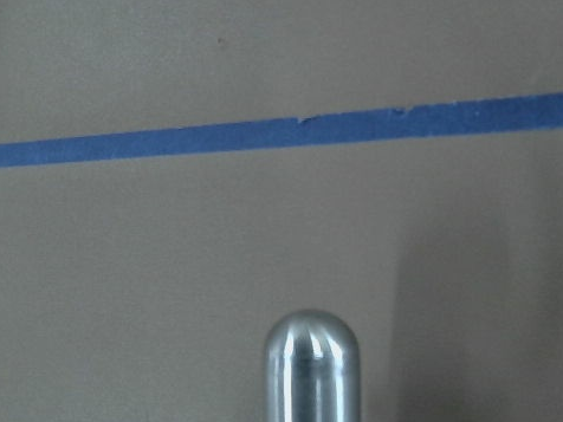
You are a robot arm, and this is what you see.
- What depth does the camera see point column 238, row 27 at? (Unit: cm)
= 19
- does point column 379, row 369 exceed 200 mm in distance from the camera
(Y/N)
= N
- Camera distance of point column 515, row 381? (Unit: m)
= 0.16
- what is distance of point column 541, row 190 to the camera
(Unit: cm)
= 16
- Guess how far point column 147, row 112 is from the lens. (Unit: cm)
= 21
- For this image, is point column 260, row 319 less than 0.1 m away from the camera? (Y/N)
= N
